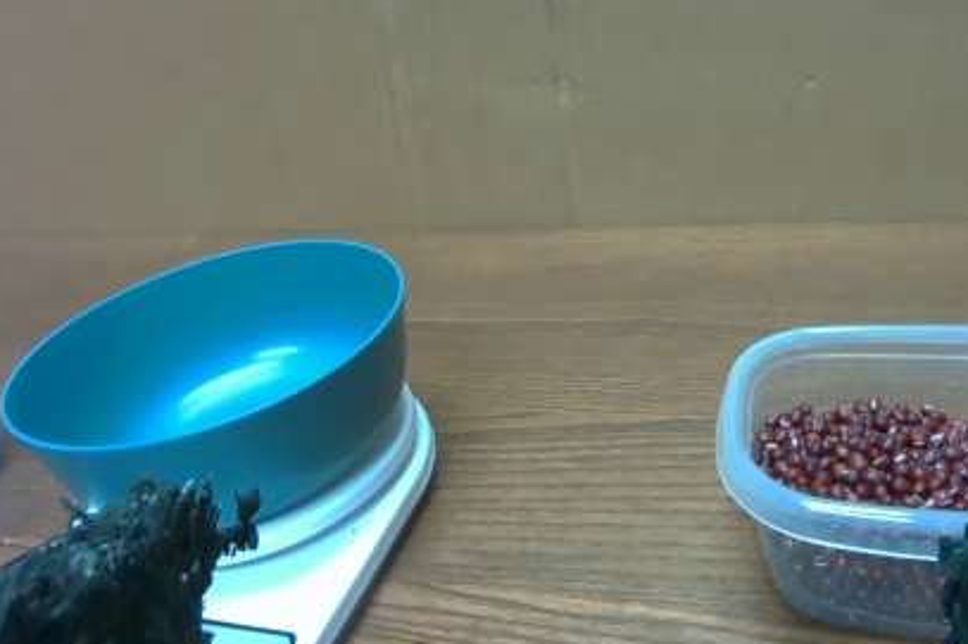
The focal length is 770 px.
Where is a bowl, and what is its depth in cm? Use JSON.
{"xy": [217, 381], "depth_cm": 40.6}
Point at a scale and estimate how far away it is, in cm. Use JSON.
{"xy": [286, 595], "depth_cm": 30.2}
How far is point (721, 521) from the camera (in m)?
0.340
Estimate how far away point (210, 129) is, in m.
0.699
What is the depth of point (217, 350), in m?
0.411
